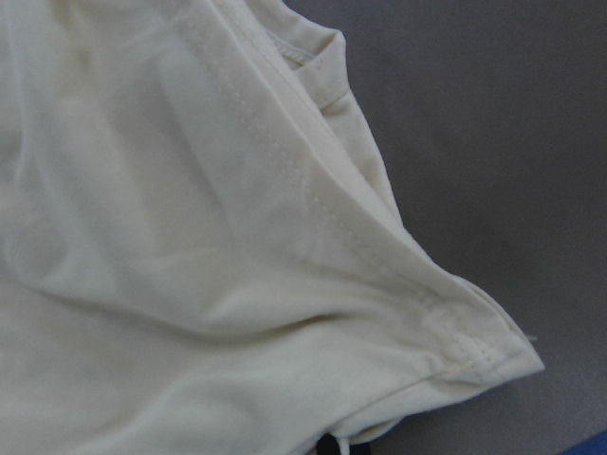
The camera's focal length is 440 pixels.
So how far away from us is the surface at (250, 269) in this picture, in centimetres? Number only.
16.0
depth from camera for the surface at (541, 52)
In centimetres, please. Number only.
16.5
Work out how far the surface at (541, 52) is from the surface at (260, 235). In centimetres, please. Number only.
12.6
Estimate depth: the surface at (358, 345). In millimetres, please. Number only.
152
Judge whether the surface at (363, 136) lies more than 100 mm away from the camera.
Yes.
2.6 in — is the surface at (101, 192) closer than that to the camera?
No.
